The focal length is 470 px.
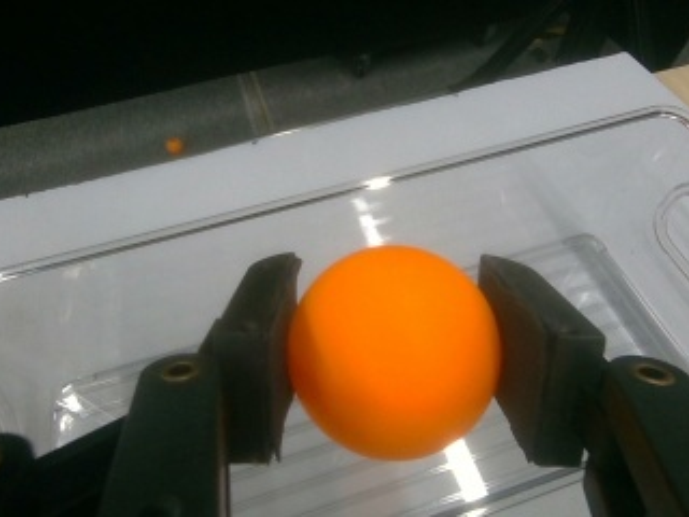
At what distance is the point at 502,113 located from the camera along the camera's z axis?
27.8 cm

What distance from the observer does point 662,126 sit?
0.549 ft

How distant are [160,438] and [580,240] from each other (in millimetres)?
216

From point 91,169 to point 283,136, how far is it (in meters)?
1.116

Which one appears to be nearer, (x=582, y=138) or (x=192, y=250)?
(x=582, y=138)

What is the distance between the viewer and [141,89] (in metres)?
1.133

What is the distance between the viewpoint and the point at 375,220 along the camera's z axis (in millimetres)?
231

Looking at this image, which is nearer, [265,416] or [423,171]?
[265,416]

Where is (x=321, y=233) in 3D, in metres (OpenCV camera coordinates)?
(-0.011, -0.012, 0.228)

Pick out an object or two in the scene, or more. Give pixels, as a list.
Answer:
- clear tray [640,173]
- orange ball [390,350]

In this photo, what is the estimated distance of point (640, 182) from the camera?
0.612ft

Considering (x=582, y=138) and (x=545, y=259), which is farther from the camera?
(x=545, y=259)

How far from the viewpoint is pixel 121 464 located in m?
0.050

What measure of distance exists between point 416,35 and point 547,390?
1.327 m

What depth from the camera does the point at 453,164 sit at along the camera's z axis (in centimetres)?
15.9

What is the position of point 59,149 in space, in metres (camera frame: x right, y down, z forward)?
(-0.753, -0.287, 1.226)

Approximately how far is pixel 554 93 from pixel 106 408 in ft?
0.959

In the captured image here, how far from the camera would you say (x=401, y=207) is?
0.235m
